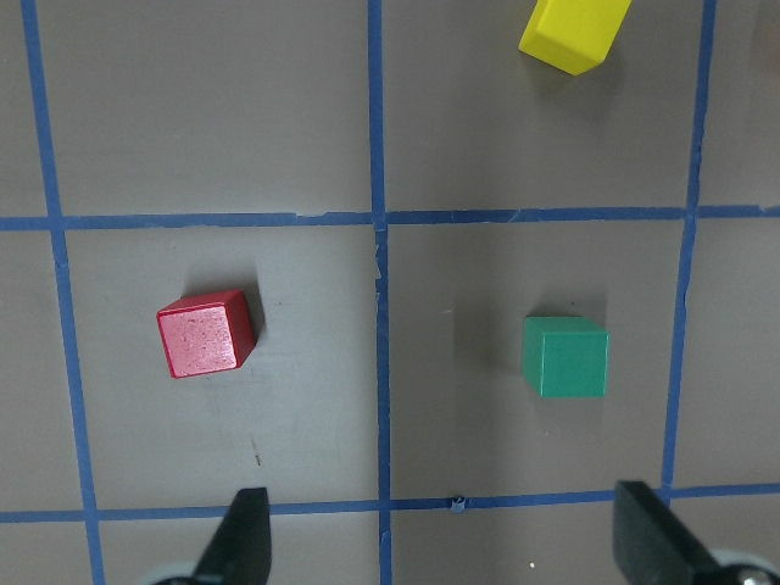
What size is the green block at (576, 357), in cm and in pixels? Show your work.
Actual size: about 6.3 cm
Opposite edges: (523, 357), (607, 357)
Size in pixels = 607 - 523 = 84 px
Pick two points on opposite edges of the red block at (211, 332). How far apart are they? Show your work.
Actual size: about 6.2 cm
Opposite edges: (162, 341), (250, 326)
Size in pixels = sqrt((250 - 162)^2 + (341 - 326)^2) = 89 px
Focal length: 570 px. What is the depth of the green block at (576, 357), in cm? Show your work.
Depth = focal length * actual size / size in pixels = 570 * 6.3 / 84 = 42.8 cm
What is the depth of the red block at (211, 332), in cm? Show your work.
Depth = focal length * actual size / size in pixels = 570 * 6.2 / 89 = 39.7 cm
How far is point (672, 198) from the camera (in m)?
0.437
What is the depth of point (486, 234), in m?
0.435
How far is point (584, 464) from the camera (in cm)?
47.6
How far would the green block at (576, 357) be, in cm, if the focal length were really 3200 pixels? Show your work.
Depth = focal length * actual size / size in pixels = 3200 * 6.3 / 84 = 240.0 cm
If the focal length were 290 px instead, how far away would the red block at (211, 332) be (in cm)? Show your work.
Depth = focal length * actual size / size in pixels = 290 * 6.2 / 89 = 20.2 cm
